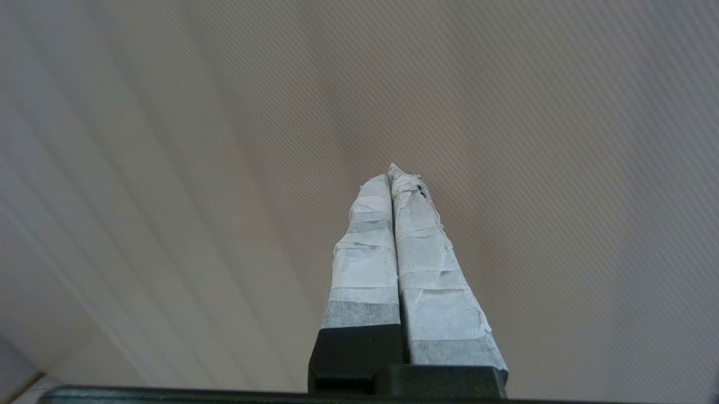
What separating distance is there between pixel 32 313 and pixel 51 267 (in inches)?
11.09

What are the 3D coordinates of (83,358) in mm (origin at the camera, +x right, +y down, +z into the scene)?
(-509, 283, 662)

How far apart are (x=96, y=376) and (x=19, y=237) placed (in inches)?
15.22

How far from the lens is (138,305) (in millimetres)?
420

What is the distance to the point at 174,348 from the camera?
44.0 cm

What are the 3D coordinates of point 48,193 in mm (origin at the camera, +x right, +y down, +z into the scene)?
(-309, -11, 356)

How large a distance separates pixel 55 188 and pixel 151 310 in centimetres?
16.1

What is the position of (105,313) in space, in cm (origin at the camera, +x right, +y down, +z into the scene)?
(-33.6, 14.5, 47.6)

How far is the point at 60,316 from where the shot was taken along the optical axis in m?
0.572

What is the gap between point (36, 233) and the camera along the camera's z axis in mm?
421

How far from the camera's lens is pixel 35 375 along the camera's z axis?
0.992 m

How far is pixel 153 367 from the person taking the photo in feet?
1.678

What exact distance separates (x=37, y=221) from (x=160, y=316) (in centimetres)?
17.1

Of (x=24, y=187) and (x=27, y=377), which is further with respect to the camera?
(x=27, y=377)

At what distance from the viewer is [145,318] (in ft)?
1.414

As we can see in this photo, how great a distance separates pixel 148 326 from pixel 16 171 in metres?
0.215

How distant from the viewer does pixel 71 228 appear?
1.245 feet

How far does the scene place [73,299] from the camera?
0.497 metres

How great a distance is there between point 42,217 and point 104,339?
23.6cm
